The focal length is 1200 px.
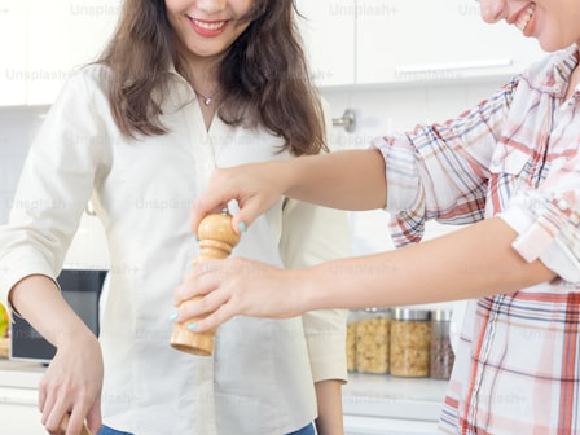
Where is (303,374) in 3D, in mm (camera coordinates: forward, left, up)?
(1684, -19, -220)

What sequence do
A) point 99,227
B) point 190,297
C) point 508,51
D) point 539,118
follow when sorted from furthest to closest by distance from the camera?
point 99,227 → point 508,51 → point 539,118 → point 190,297

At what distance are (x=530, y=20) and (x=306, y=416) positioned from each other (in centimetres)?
62

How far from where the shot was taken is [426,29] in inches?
123

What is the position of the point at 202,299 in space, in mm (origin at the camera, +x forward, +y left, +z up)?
(1221, 89, -84)

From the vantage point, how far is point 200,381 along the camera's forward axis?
1.61 metres

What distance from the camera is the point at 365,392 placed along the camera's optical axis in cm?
294

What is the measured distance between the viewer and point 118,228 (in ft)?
5.46

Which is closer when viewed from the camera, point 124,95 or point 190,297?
point 190,297

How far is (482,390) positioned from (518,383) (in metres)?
0.06

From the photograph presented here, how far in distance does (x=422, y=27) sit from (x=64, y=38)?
1.20 metres

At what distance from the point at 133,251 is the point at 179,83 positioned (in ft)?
0.81

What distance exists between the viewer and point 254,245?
165 cm

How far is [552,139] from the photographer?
1.44 metres

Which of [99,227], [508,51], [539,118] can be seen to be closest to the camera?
[539,118]

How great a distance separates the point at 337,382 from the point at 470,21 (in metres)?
1.55

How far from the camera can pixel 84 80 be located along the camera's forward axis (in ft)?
5.46

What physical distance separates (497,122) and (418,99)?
1.88m

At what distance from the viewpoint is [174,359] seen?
1.60 metres

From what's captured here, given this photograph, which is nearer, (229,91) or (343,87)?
(229,91)

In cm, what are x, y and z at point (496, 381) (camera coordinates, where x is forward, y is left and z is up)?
(139, -24, -19)

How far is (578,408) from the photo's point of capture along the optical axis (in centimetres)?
133

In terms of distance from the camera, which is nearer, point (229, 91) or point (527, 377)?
point (527, 377)
